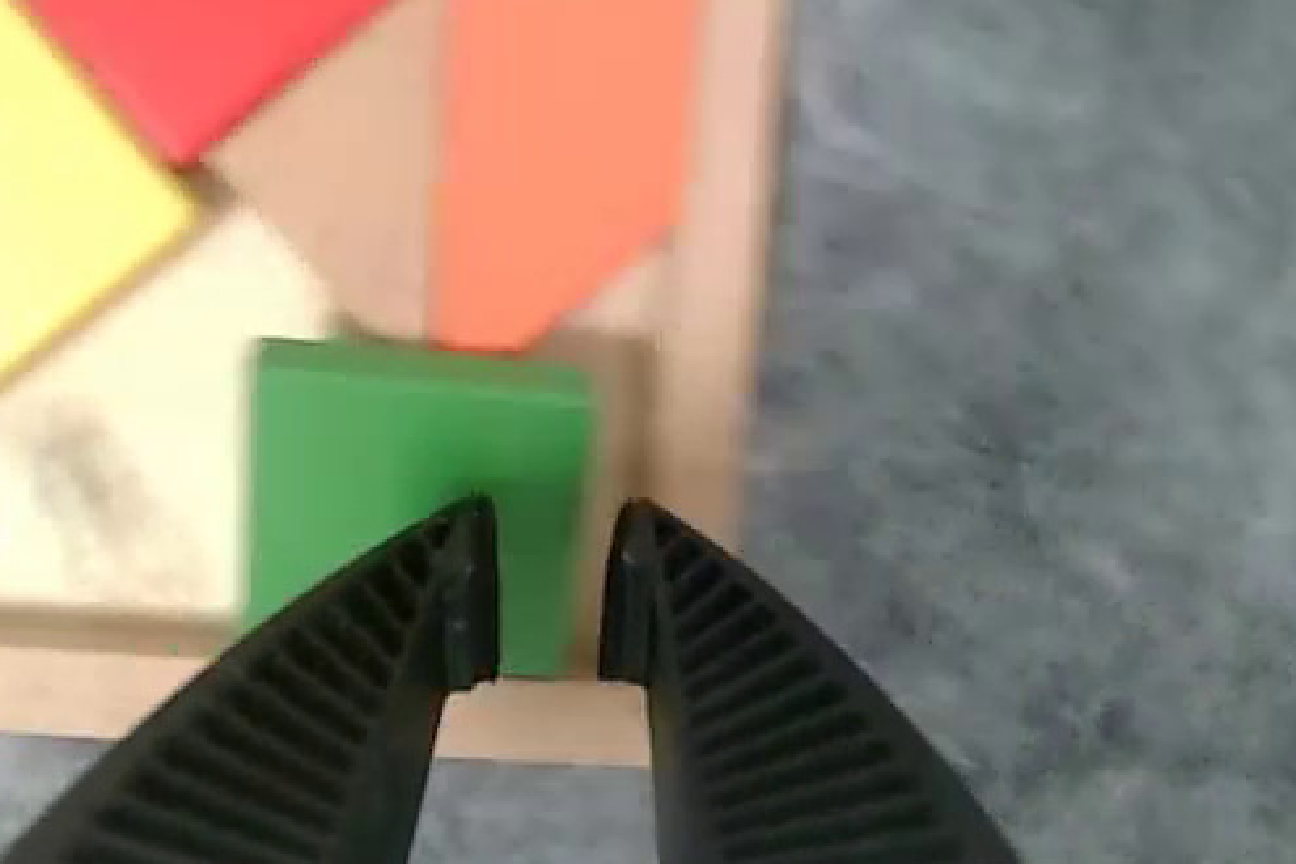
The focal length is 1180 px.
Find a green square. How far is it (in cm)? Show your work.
Position in the image: (404, 483)
Edges: (246, 484), (584, 524)
Size in pixels = sqrt((584 - 246)^2 + (524 - 484)^2) = 340 px
Real size ≈ 3.8 cm
Distance = focal length * real size / size in pixels = 1180 * 3.8 / 340 = 13.2 cm
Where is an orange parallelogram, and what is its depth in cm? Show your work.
Position in the image: (569, 145)
Edges: (446, 49), (696, 68)
Size in pixels = sqrt((696 - 446)^2 + (68 - 49)^2) = 251 px
Real size ≈ 2.9 cm
Distance = focal length * real size / size in pixels = 1180 * 2.9 / 251 = 13.6 cm
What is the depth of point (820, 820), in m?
0.085
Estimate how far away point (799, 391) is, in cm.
15.0
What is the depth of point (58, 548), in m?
0.137
